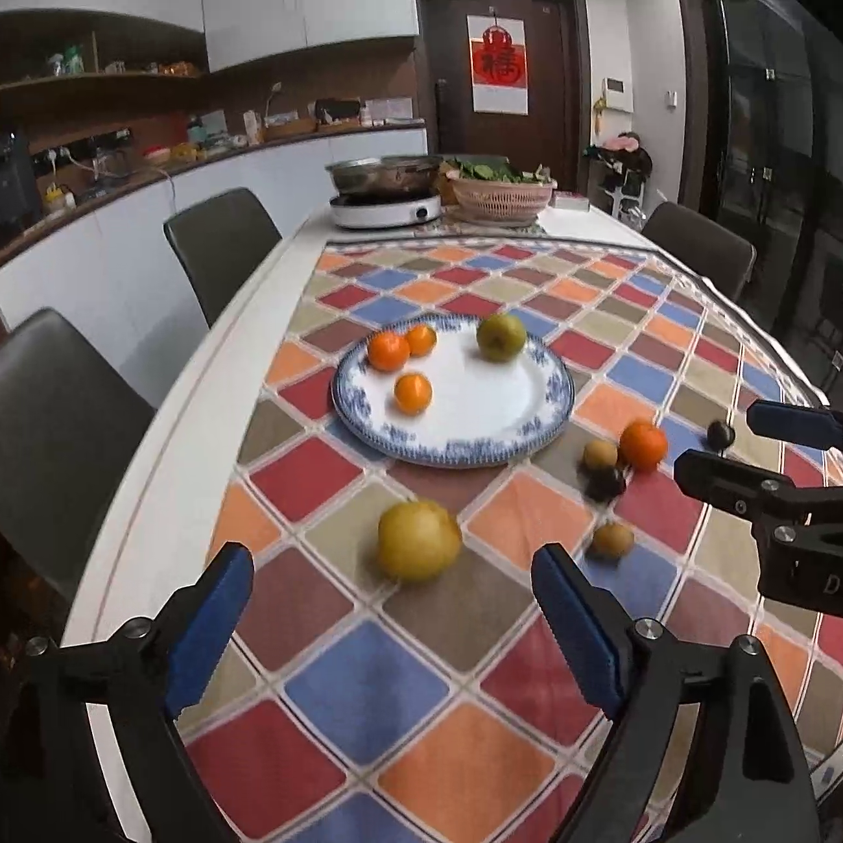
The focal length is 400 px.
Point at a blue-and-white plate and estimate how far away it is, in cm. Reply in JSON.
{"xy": [501, 415], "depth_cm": 32.3}
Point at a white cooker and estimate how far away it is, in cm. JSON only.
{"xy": [386, 195], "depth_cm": 71.2}
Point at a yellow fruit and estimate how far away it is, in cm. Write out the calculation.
Pixel: (418, 540)
Opposite edges: (376, 539), (462, 546)
Size in pixels = √((462 − 376)² + (546 − 539)²) = 86 px
True size ≈ 4.8 cm
Distance = focal length × true size ÷ size in pixels = 400 × 4.8 ÷ 86 = 22.3 cm
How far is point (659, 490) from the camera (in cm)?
25.6
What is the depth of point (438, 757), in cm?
15.5
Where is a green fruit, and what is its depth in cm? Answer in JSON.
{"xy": [501, 336], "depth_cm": 35.2}
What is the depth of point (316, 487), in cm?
28.8
